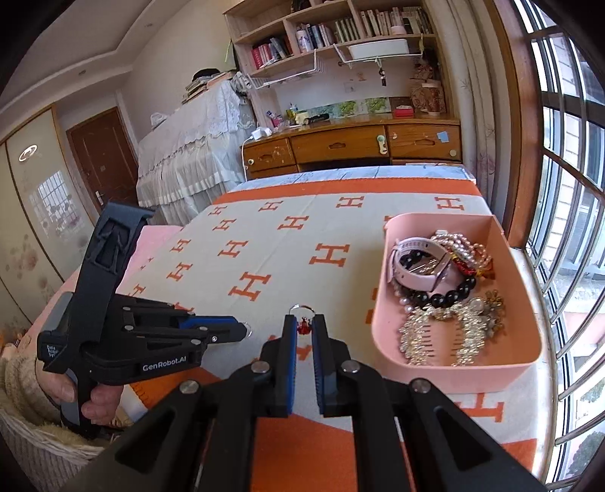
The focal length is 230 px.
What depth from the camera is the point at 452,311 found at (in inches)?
6.44

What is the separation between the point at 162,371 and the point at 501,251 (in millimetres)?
303

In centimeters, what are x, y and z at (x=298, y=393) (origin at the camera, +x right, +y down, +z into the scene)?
(-0.4, 10.6, 16.3)

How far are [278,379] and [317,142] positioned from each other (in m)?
1.158

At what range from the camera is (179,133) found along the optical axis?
1427 mm

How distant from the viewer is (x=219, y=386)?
0.229 feet

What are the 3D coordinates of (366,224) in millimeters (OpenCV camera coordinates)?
(92, -53, 327)

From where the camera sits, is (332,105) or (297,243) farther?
(332,105)

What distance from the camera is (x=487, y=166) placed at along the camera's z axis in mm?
685

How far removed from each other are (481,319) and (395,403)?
5.48 inches

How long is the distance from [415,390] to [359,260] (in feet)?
0.705

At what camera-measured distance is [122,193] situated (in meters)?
2.431

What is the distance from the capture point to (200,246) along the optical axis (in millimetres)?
422

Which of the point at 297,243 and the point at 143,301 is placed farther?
the point at 297,243

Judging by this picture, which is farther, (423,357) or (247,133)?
(247,133)

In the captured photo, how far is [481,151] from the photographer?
0.670 m

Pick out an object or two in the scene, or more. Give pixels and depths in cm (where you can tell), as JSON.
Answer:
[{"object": "black bead bracelet", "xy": [446, 297]}, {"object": "pink tray", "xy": [512, 315]}, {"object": "barred window", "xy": [567, 189]}, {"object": "red stone", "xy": [304, 329], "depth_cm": 13.0}, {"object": "pink watch", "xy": [416, 260], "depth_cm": 23.0}]

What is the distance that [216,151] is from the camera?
1.263 m
